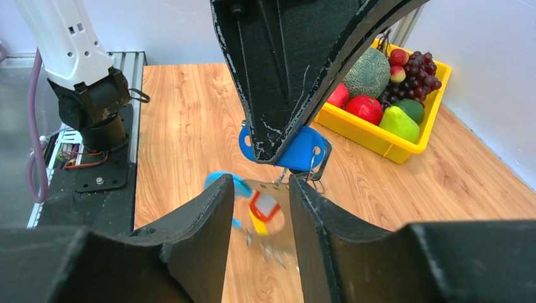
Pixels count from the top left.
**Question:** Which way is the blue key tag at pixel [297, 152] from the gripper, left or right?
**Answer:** right

